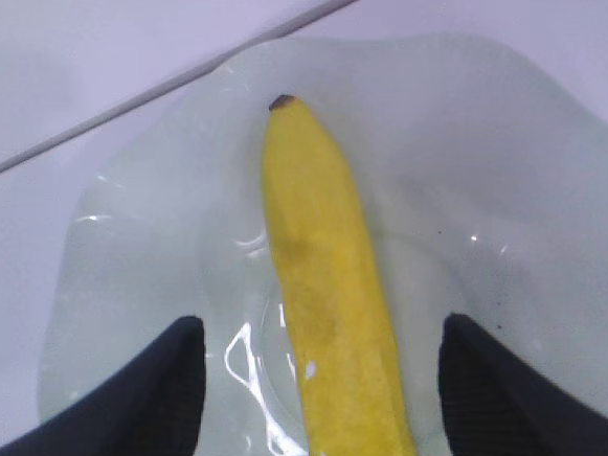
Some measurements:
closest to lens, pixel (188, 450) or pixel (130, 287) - pixel (188, 450)
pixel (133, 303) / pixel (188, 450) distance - 0.087 metres
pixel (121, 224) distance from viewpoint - 0.178 metres
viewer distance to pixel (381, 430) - 0.175 metres
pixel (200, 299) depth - 0.205 metres
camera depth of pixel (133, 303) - 0.186 metres
